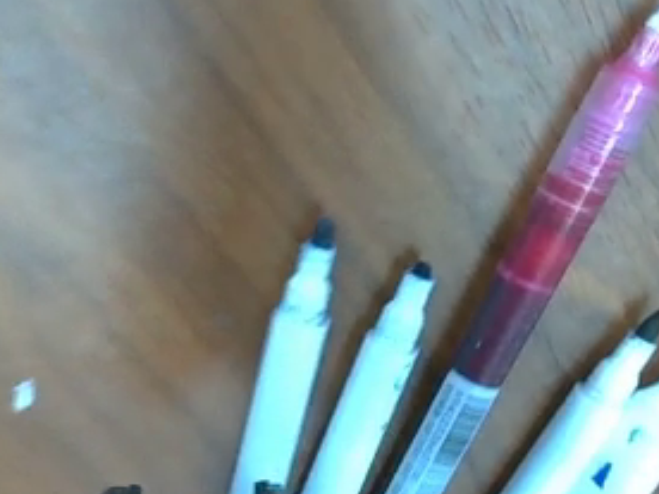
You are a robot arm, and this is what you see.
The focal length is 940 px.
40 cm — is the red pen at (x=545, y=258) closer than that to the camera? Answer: yes
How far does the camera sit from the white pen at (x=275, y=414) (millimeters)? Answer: ~157 mm
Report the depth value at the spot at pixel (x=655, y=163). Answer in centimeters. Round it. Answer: ~15 cm
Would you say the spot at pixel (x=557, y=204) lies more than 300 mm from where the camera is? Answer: no
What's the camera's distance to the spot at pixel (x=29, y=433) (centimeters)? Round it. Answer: ~16 cm
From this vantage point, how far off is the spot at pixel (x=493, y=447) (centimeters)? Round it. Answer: ~17 cm
